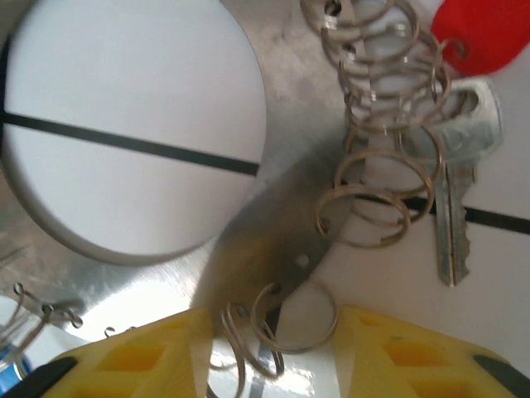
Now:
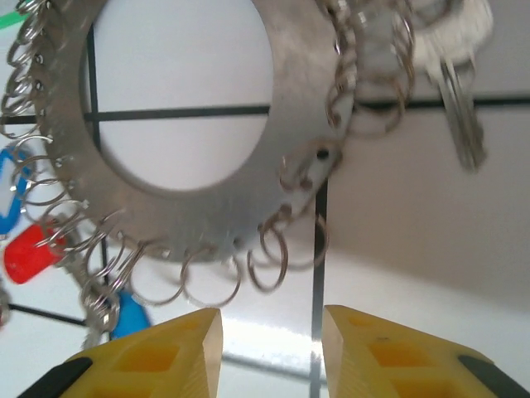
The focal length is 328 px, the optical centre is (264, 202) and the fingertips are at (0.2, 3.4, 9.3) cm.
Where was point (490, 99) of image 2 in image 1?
[483, 211]
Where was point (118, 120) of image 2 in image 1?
[33, 129]
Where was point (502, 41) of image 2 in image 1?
[507, 156]
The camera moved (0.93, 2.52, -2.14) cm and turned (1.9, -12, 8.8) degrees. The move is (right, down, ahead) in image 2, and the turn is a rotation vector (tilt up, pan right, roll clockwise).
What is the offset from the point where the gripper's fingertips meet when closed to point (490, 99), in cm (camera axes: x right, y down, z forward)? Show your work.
Match in image 1: (483, 211)
Lens distortion: small
With the camera's turn undone = (483, 211) rotated by (-1.9, 12, -8.8) degrees = (599, 179)
Disparity in x = 599 - 490 = 109 px
Pixels from centre = 599 - 264 = 335 px
Depth = (focal length * move right - pixels from centre * move ahead) / disparity = (328 * 0.93 - 335 * (-2.14)) / 109 = (305.04 - (-716.9)) / 109 = 1021.94 / 109 = 9.4 cm
Right of the camera = (x - centre x) * depth / focal length = (490 - 264) * 9.4 / 328 = 6.5 cm
Down from the camera = (y - centre y) * depth / focal length = (99 - 202) * 9.4 / 328 = -3.0 cm
Offset = (right, down, depth) - fingertips = (6.5, -3.0, 9.4) - (0.2, 3.4, 9.3) = (6.3, -6.4, 0.1) cm
Between the fingers? no
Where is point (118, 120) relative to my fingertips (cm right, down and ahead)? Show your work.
Match in image 1: (33, 129)
Lens distortion: small
With the camera's turn undone = (33, 129) rotated by (-1.9, 12, -8.8) degrees = (118, 175)
Disparity in y = 175 - 120 = 55 px
Pixels from centre = 175 - 202 = -27 px
Depth = (focal length * move down - pixels from centre * move ahead) / disparity = (328 * 2.52 - (-27) * (-2.14)) / 55 = (826.56 - 57.78) / 55 = 768.78 / 55 = 14.0 cm
Right of the camera = (x - centre x) * depth / focal length = (118 - 264) * 14.0 / 328 = -6.2 cm
Down from the camera = (y - centre y) * depth / focal length = (120 - 202) * 14.0 / 328 = -3.5 cm
Offset = (right, down, depth) - fingertips = (-6.2, -3.5, 14.0) - (0.2, 3.4, 9.3) = (-6.4, -6.9, 4.7) cm
Between the fingers? no
